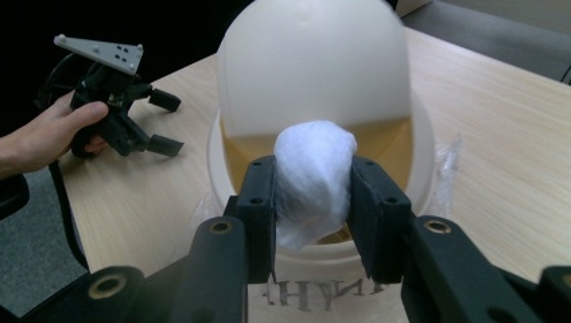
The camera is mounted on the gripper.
Along the camera's viewing axis, the surface at (352, 167) is 9.8 centimeters out.
Seen from the camera, the surface at (318, 159) lies at a depth of 9.6 centimeters.
The surface at (272, 160) is at a depth of 10.5 centimeters.
Given the surface at (205, 62) and the surface at (450, 151), the farther one from the lens is the surface at (205, 62).
The 3D distance between the surface at (318, 159) and the surface at (352, 167) comes to 1.2 centimeters.
The camera is separated from the surface at (450, 27) by 185.5 centimeters.
The segment joining the surface at (32, 213) and the surface at (450, 151) has a length of 157.9 centimeters.
